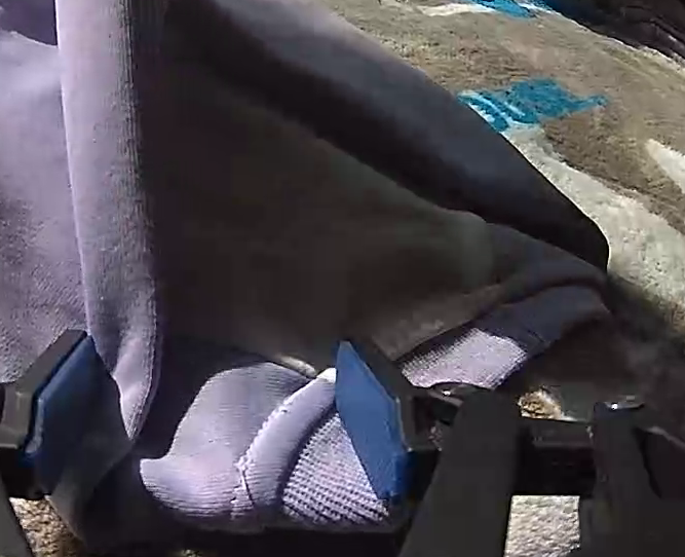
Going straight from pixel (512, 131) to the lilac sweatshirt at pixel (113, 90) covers 0.221 m.
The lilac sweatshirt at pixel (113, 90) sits 0.160 m from the camera.
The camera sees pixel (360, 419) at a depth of 0.124 m.
